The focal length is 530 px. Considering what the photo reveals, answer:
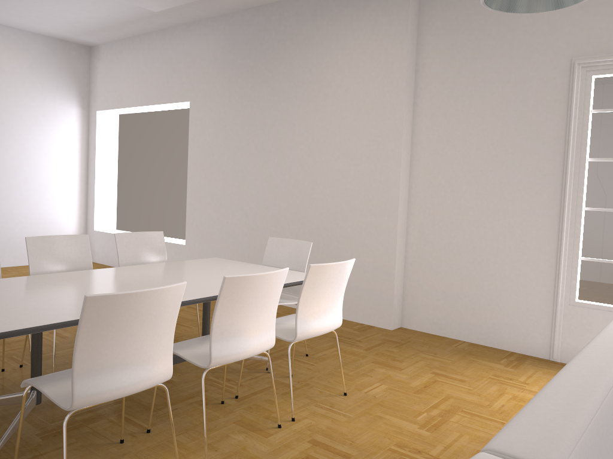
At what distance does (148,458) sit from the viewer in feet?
8.57

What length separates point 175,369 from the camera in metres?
3.88

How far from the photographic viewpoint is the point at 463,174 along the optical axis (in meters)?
4.95

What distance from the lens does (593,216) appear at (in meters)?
4.33

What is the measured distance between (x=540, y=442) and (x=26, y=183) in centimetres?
839

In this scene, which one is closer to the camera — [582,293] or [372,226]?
[582,293]

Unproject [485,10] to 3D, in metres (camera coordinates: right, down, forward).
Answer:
(1.62, -1.88, 4.80)

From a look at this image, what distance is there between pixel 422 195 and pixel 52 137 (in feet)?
19.7

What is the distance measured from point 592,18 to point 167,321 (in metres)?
4.05

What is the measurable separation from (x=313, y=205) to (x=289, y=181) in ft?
1.45

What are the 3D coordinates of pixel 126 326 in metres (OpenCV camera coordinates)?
(-0.73, 0.44, 2.15)

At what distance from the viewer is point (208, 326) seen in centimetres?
380

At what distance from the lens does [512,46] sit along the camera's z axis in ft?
15.3

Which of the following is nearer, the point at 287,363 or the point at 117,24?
the point at 287,363

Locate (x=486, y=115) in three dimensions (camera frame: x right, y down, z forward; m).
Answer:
(1.63, -0.94, 4.81)

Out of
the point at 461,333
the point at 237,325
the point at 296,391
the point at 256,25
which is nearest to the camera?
the point at 237,325

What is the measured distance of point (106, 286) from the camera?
3178mm

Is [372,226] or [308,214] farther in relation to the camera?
[308,214]

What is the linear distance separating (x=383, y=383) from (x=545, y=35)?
318 centimetres

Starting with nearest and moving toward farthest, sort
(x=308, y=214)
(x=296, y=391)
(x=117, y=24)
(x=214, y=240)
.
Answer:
(x=296, y=391)
(x=308, y=214)
(x=214, y=240)
(x=117, y=24)

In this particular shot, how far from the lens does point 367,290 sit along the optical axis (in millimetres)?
5411

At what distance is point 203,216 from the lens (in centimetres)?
697

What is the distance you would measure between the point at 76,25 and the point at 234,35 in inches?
101
